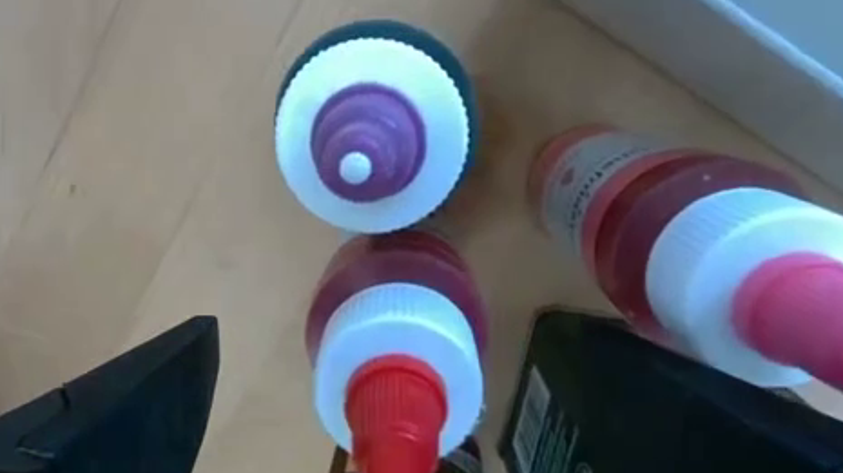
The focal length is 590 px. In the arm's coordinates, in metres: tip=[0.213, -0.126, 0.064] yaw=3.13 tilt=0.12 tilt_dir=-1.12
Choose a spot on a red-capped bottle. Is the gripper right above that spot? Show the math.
Red-capped bottle: at (392, 370)
Where the gripper would land: (393, 344)
Offset right in the picture ≈ -0.001 m
Offset up in the picture ≈ 0.005 m, ignoring height (the point only appears below the landing spot because of the viewpoint)
Picture right, in the arm's axes = (cos(yaw), sin(yaw)) = (cos(3.13), sin(3.13)) = (-1.000, 0.012)
Picture up, in the arm's axes = (-sin(yaw), cos(yaw)) = (-0.012, -1.000)
Move = offset right × picture right + offset up × picture up = -0.001 × (-1.000, 0.012) + 0.005 × (-0.012, -1.000) = (0.001, -0.005) m
Target = tip + move = (0.213, -0.126) + (0.001, -0.005) = (0.214, -0.131) m
Distance to move = √(0.001² + (-0.005)²) = 0.005 m
Lined up (within 0.02 m)? 0.005 < 0.02, so yes
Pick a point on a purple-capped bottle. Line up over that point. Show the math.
Purple-capped bottle: at (370, 131)
Where the gripper would land: (393, 344)
Offset right in the picture ≈ -0.004 m
Offset up in the picture ≈ 0.041 m
Picture right, in the arm's axes = (cos(yaw), sin(yaw)) = (cos(3.13), sin(3.13)) = (-1.000, 0.012)
Picture up, in the arm's axes = (-sin(yaw), cos(yaw)) = (-0.012, -1.000)
Move = offset right × picture right + offset up × picture up = -0.004 × (-1.000, 0.012) + 0.041 × (-0.012, -1.000) = (0.004, -0.041) m
Target = tip + move = (0.213, -0.126) + (0.004, -0.041) = (0.217, -0.167) m
Distance to move = √(0.004² + (-0.041)²) = 0.041 m
Lined up to begin with (within 0.02 m)? 0.041 ≥ 0.02, so no
